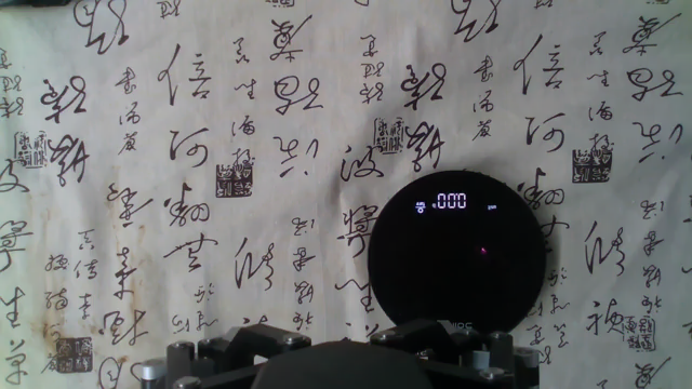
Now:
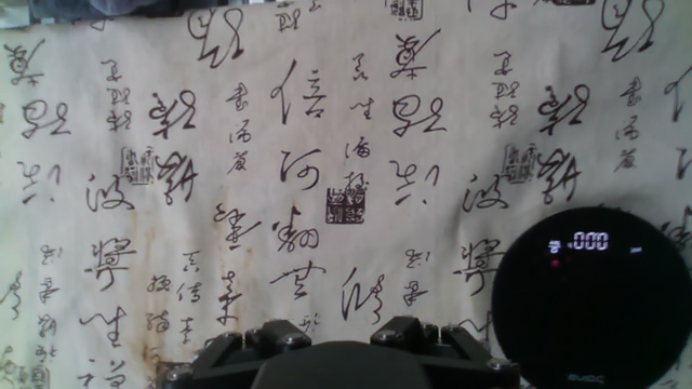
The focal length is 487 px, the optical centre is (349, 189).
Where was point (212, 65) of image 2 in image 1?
[99, 51]
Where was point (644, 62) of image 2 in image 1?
[493, 42]
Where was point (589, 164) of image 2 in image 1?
[451, 135]
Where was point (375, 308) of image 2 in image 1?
[267, 275]
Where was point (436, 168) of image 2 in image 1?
[315, 141]
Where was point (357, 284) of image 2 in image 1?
[249, 254]
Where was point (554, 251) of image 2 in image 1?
[420, 211]
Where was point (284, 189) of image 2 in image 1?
[174, 167]
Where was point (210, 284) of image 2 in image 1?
[105, 261]
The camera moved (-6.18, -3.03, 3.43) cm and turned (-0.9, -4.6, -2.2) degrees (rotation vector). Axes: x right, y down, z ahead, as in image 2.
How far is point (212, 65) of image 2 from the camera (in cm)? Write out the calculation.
Same point in image 1: (99, 51)
Lens distortion: small
With the camera's turn undone = (99, 51) rotated by (0.9, 4.6, 2.2) degrees = (151, 39)
Parallax in x = 151 - 212 = -61 px
Pixels from centre = 151 - 349 = -198 px
Depth = (focal length * move right - pixels from centre * move ahead) / parallax = (487 * (-6.18) - (-198) * 3.43) / (-61) = (-3009.66 - (-679.14)) / (-61) = -2330.52 / (-61) = 38.2 cm
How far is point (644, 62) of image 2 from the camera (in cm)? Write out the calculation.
Same point in image 1: (493, 42)
Lens distortion: small
With the camera's turn undone = (493, 42) rotated by (0.9, 4.6, 2.2) degrees = (543, 36)
Parallax in x = 543 - 644 = -101 px
Pixels from centre = 543 - 349 = 194 px
Depth = (focal length * move right - pixels from centre * move ahead) / parallax = (487 * (-6.18) - 194 * 3.43) / (-101) = (-3009.66 - 665.42) / (-101) = -3675.08 / (-101) = 36.4 cm
